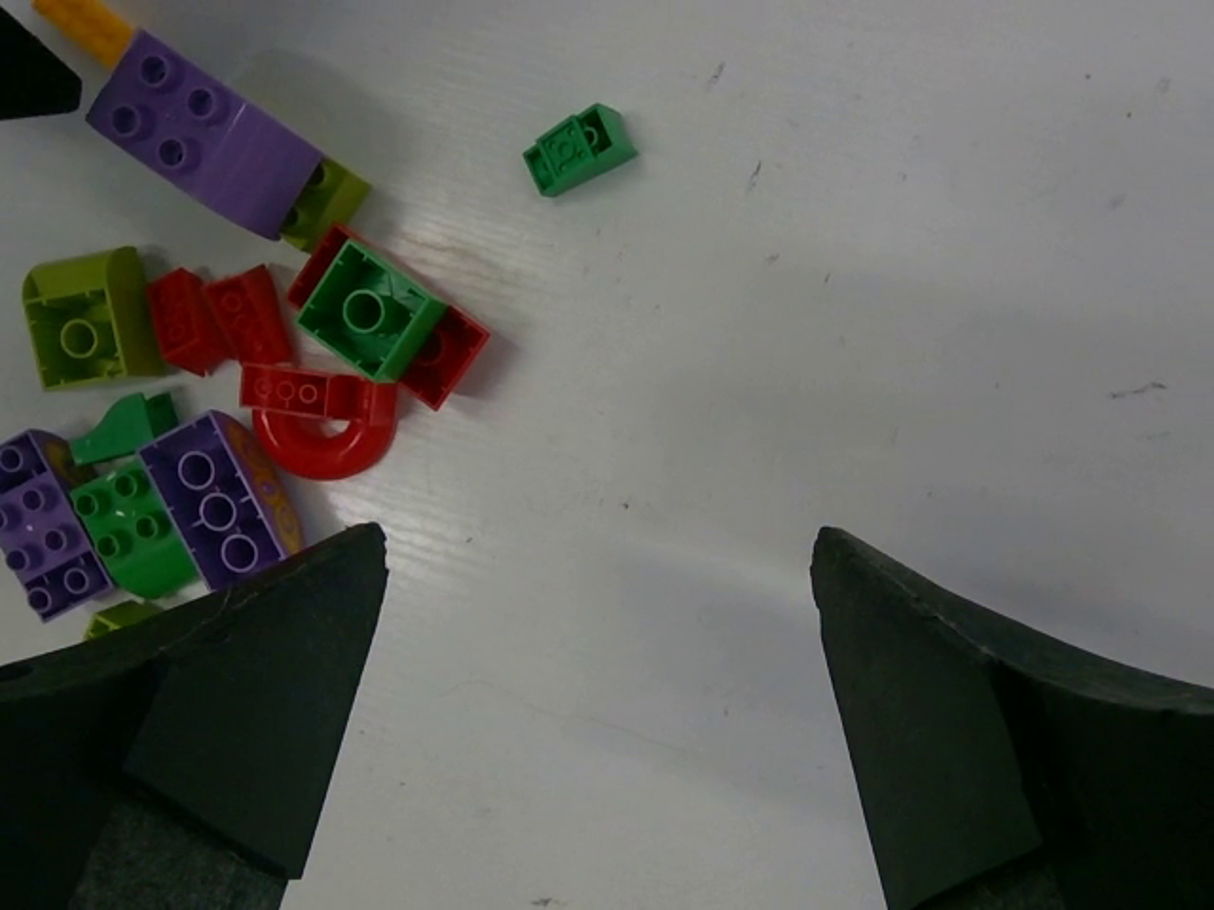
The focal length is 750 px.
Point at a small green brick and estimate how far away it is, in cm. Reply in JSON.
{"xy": [588, 146], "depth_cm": 24.0}
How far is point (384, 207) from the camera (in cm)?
26.3
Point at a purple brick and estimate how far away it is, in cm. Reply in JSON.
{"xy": [179, 122], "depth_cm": 20.8}
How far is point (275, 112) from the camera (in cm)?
26.2
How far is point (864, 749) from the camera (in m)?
0.117
